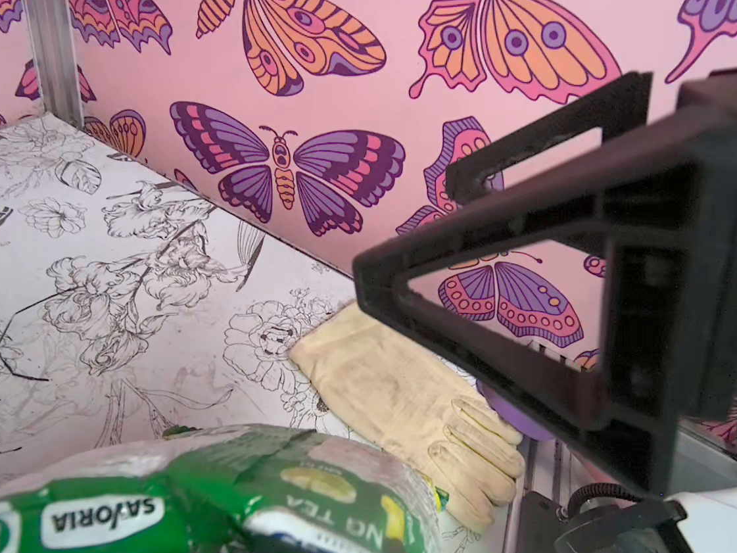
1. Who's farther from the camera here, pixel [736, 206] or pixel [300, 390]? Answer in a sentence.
Ranking pixel [736, 206] and pixel [300, 390] by depth, the farther comes out as pixel [300, 390].
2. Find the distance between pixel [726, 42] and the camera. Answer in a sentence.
Seen from the camera, pixel [726, 42] lies at a depth of 37 centimeters.
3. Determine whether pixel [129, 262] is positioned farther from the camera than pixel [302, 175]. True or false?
false
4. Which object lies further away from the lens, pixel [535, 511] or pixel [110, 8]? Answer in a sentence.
Comparing pixel [535, 511] with pixel [110, 8], the object at greater depth is pixel [110, 8].
